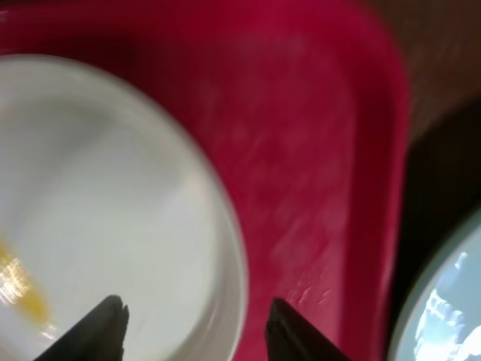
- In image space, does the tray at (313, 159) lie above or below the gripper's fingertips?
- In the picture, the tray at (313, 159) is above the gripper's fingertips.
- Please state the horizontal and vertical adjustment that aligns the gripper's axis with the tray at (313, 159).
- It's 5.1 centimeters right and 2.2 centimeters up.
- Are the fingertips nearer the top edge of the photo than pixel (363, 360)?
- Yes.
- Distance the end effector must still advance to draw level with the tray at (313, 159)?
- 6.6 centimeters or so.
